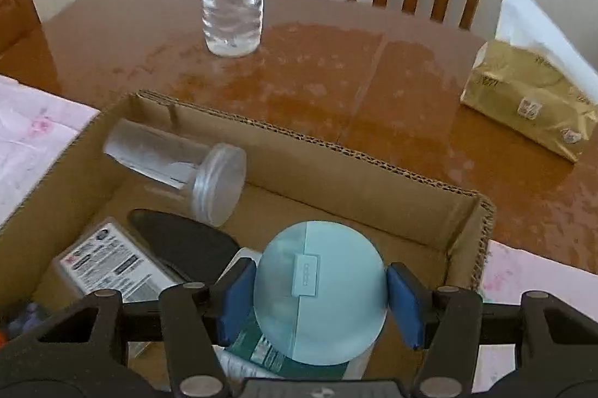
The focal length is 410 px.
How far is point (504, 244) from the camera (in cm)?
27.5
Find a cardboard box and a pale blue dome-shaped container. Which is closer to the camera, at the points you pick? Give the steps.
Cardboard box: pixel (422, 223), depth ≈ 24.5 cm
Pale blue dome-shaped container: pixel (322, 282), depth ≈ 12.7 cm
Depths: 12.7 < 24.5
Closer to the camera: pale blue dome-shaped container
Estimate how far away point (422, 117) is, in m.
0.359
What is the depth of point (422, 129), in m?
0.350
